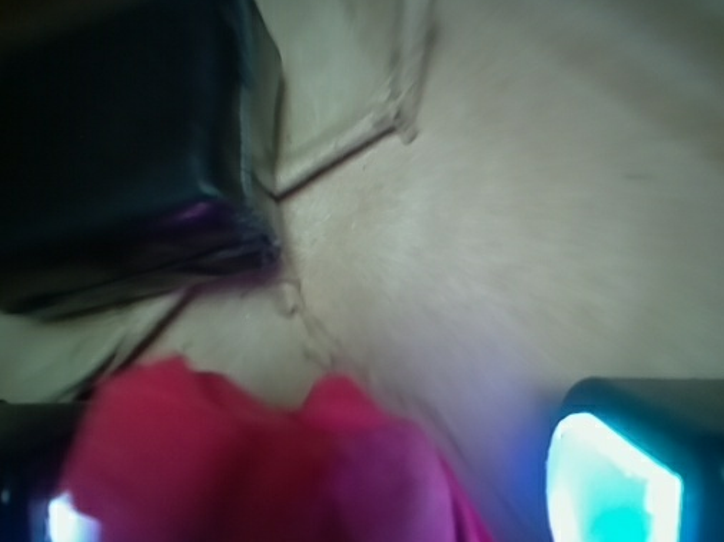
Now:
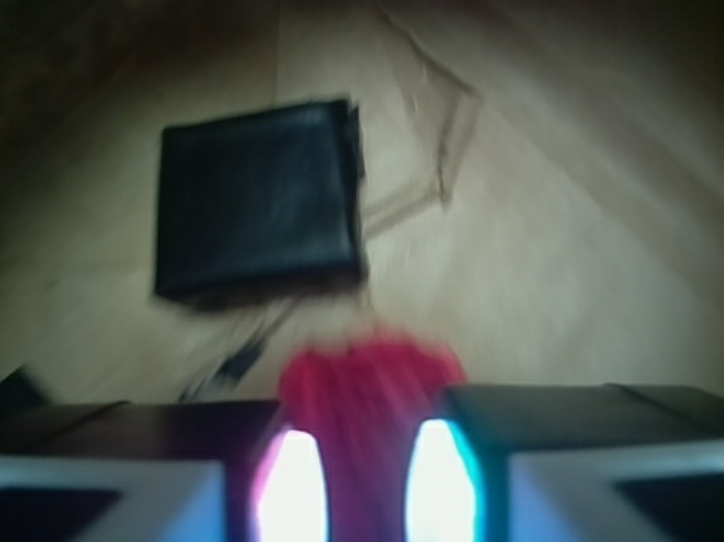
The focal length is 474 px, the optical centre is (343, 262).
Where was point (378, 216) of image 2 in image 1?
[306, 162]
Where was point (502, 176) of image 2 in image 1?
[492, 91]
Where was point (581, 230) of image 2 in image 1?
[623, 160]
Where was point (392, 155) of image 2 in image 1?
[326, 77]
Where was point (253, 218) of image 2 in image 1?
[77, 156]
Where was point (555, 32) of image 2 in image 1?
out of view
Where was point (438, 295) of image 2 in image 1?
[405, 275]
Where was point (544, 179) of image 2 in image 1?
[556, 89]
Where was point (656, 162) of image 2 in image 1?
[722, 52]
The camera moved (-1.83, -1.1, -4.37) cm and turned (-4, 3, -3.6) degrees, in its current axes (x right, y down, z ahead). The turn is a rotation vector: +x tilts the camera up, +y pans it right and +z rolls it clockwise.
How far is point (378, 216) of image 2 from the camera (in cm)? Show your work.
In image 1: (306, 162)
Lens distortion: small
With the camera's turn undone = (306, 162) rotated by (4, -3, 3.6) degrees = (288, 123)
Disparity in y = 123 − 216 = -93 px
Pixels from centre = 123 − 262 = -139 px
Depth = (focal length × move down − pixels from centre × move ahead) / disparity = (474 × (-1.1) − (-139) × (-4.37)) / (-93) = (-521.4 − 607.43) / (-93) = -1128.83 / (-93) = 12.1 cm
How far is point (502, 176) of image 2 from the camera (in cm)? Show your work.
In image 1: (492, 91)
Lens distortion: small
With the camera's turn undone = (492, 91) rotated by (4, -3, 3.6) degrees = (480, 65)
Disparity in y = 65 − 176 = -111 px
Pixels from centre = 65 − 262 = -197 px
Depth = (focal length × move down − pixels from centre × move ahead) / disparity = (474 × (-1.1) − (-197) × (-4.37)) / (-111) = (-521.4 − 860.89) / (-111) = -1382.29 / (-111) = 12.5 cm
